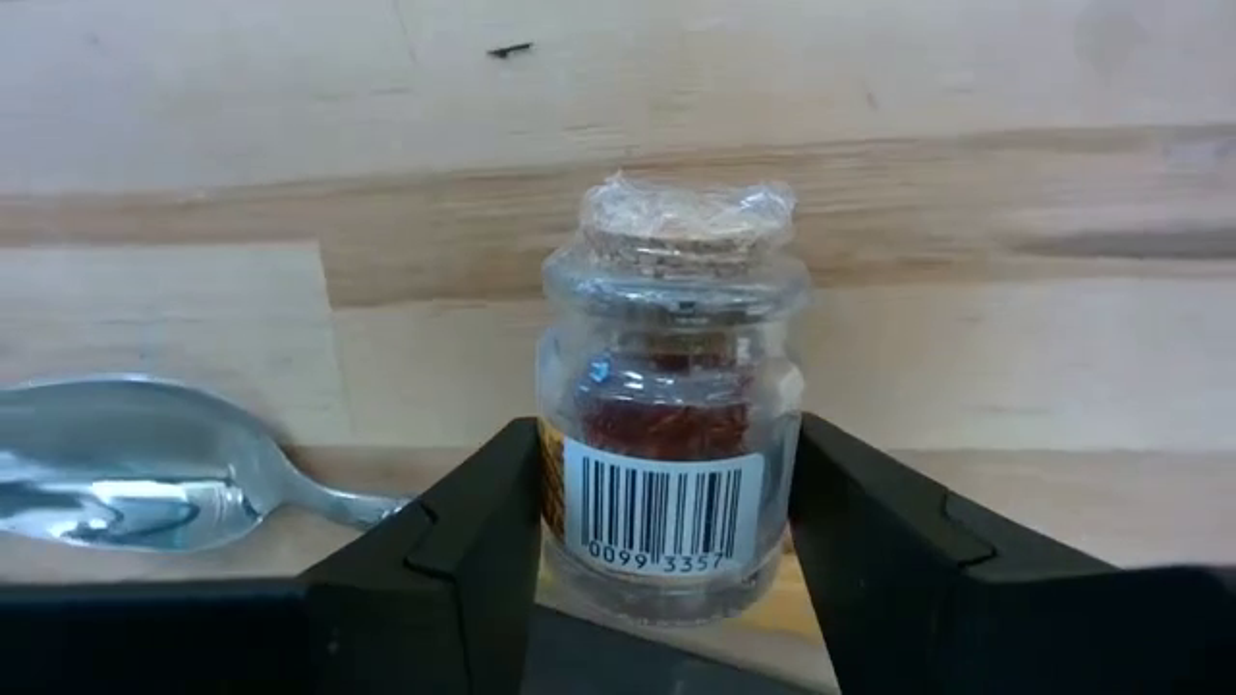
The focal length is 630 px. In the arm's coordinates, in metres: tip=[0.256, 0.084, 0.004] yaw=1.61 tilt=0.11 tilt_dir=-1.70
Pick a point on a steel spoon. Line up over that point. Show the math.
Steel spoon: pixel (136, 485)
Spot straight below the gripper: (674, 451)
Gap right in the image ~ -0.114 m
Gap up in the image ~ -0.019 m
Image right, in the arm's axes = (cos(yaw), sin(yaw)) = (cos(1.61), sin(1.61)) = (-0.039, 0.999)
Image up, in the arm's axes = (-sin(yaw), cos(yaw)) = (-0.999, -0.039)
Move = gap right * image right + gap up * image up = -0.114 * (-0.039, 0.999) + (-0.019) * (-0.999, -0.039) = (0.023, -0.113) m
Target = tip + move = (0.256, 0.084) + (0.023, -0.113) = (0.279, -0.029) m
Length of the move = sqrt(0.023**2 + (-0.113)**2) = 0.115 m
Already lined up (within 0.02 m)? 0.115 >= 0.02, so no
